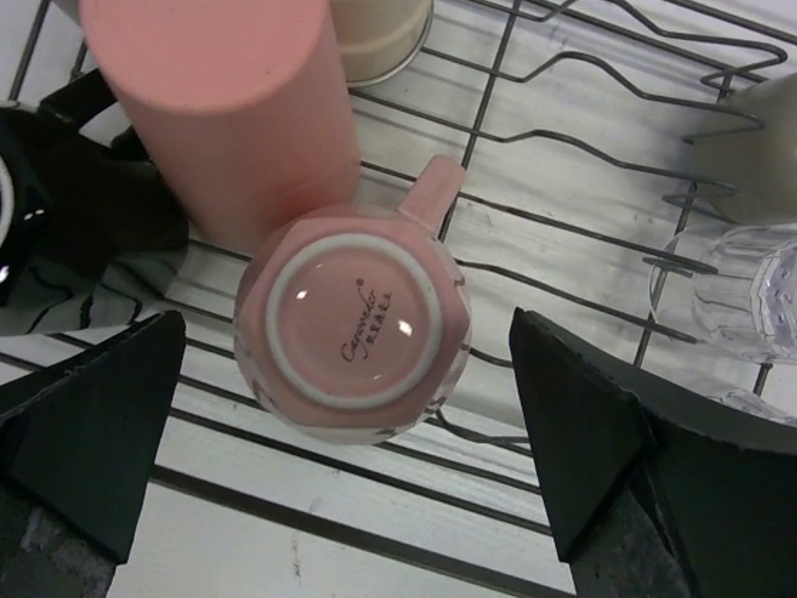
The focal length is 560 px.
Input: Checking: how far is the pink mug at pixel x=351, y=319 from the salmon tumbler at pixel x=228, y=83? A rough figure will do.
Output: 7 centimeters.
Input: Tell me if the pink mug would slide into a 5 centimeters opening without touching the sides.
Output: No.
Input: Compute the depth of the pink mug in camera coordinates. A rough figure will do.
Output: 15 centimeters.
